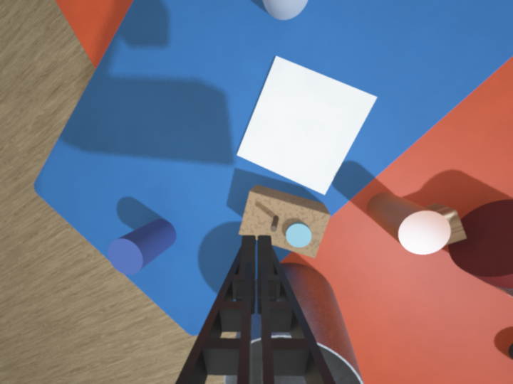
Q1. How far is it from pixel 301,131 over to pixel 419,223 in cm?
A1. 11

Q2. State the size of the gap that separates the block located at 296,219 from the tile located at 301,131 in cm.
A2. 1

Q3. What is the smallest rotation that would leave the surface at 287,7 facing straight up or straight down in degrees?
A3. 85

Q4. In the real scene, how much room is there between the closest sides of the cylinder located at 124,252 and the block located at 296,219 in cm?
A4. 8

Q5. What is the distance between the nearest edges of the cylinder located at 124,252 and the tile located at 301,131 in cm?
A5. 11

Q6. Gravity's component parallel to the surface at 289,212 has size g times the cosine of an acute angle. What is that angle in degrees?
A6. 90

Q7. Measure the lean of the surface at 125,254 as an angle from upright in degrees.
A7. 90

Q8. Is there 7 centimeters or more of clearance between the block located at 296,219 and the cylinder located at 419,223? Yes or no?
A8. No.

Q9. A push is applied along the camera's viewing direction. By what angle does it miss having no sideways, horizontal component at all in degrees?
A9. 15

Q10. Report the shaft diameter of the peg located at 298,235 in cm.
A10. 2

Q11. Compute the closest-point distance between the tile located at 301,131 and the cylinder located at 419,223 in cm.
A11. 4

